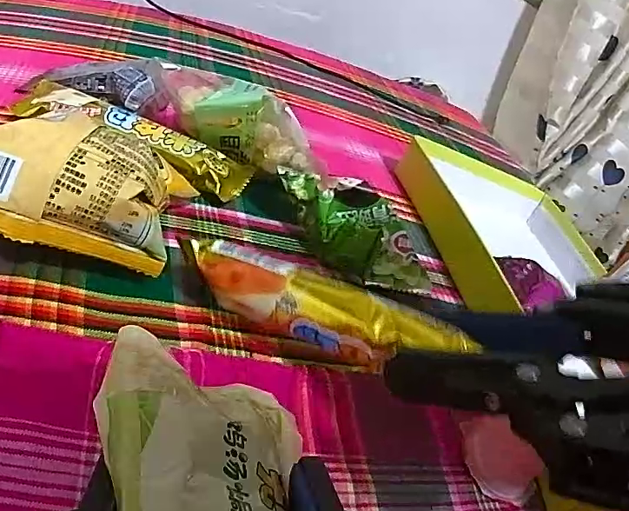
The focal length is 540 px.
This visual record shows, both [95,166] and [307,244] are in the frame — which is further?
[307,244]

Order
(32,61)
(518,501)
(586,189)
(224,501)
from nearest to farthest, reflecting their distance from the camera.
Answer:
(224,501)
(518,501)
(32,61)
(586,189)

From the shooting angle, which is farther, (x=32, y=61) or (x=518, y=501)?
(x=32, y=61)

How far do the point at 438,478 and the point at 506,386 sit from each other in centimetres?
7.6

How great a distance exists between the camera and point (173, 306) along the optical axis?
0.204m

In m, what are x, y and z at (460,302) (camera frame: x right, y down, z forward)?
(0.084, 0.025, 0.300)

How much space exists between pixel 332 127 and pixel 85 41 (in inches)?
8.64

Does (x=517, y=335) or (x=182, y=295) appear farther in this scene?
(x=182, y=295)

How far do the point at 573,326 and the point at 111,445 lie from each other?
0.149 metres

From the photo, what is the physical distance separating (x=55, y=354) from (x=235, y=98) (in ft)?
0.503

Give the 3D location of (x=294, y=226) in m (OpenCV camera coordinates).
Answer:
(-0.011, -0.016, 0.287)

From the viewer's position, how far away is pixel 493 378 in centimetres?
14.2

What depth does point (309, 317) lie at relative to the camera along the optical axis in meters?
0.178

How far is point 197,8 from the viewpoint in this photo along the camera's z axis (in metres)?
0.702

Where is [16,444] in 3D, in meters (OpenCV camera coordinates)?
(-0.087, 0.055, 0.133)

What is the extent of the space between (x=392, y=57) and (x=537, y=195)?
0.461m

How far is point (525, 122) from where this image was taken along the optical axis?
841 mm

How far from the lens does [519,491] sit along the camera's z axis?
7.94 inches

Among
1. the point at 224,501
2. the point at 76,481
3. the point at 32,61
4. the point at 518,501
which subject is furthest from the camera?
the point at 32,61

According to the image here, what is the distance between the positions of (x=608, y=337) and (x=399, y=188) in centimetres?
23.6

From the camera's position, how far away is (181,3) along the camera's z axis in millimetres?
692

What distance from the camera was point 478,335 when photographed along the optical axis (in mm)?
178

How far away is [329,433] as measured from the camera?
189 mm
